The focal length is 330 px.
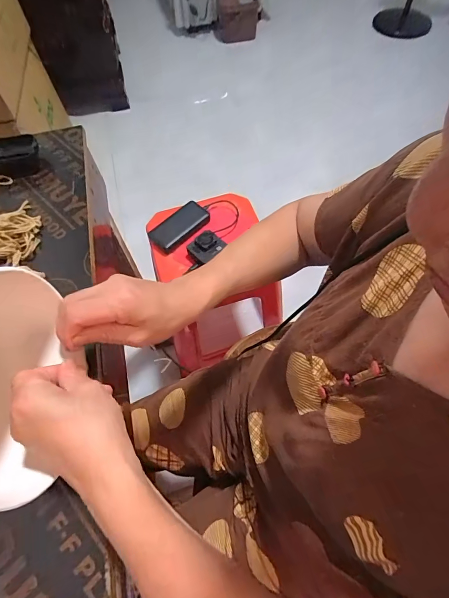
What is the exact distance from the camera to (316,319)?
32.0cm

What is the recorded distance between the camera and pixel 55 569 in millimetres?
254

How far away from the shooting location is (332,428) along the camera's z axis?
274mm

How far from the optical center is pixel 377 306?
261 mm

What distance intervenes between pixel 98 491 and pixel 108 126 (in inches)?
76.62

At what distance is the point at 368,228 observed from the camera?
0.302 m

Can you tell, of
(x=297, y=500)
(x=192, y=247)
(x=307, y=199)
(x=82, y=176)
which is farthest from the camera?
(x=192, y=247)

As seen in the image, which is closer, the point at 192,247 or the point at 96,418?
the point at 96,418

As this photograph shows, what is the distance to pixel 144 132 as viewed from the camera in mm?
1934

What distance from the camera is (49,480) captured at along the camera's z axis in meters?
0.254

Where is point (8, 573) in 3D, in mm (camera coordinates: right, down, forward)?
(-166, 210, 255)

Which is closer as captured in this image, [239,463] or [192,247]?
[239,463]

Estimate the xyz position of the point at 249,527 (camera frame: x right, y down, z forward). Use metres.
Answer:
(0.033, 0.303, 0.439)

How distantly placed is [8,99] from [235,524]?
1881 millimetres

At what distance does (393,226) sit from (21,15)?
1601 mm

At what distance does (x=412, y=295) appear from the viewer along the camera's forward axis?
235 millimetres

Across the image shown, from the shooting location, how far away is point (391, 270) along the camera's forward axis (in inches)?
10.34

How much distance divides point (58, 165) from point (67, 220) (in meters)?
0.119

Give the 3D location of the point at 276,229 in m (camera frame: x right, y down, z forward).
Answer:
(0.062, -0.084, 0.399)

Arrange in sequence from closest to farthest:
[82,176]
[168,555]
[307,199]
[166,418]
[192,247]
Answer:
1. [168,555]
2. [307,199]
3. [82,176]
4. [166,418]
5. [192,247]

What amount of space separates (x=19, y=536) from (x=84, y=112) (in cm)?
209.7

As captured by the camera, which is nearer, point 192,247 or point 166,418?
point 166,418

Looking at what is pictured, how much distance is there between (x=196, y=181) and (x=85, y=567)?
7.738 feet
